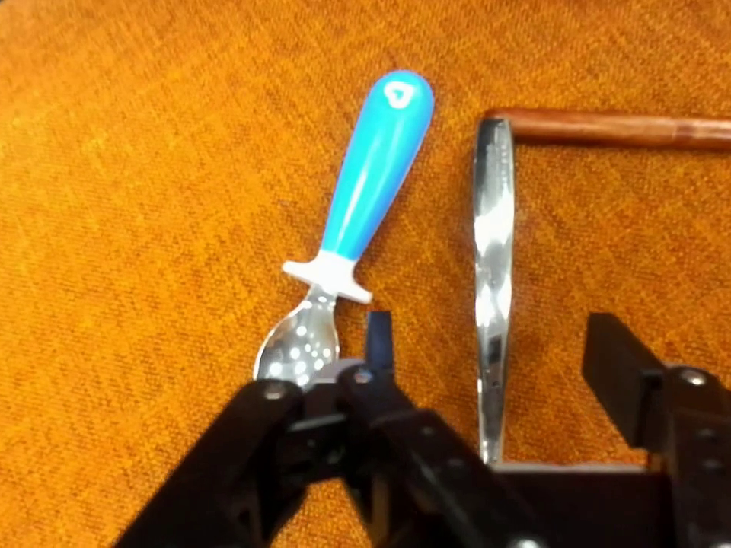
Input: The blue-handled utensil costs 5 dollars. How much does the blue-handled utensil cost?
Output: It costs 5 dollars.
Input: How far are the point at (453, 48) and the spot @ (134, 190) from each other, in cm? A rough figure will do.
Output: approximately 13 centimeters
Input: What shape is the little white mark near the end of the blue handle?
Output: It is shaped like a heart.
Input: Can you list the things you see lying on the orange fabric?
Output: A blue-handled spoon, a shiny metal utensil handle and a reddish-brown stick
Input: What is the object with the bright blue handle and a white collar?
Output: A small spoon
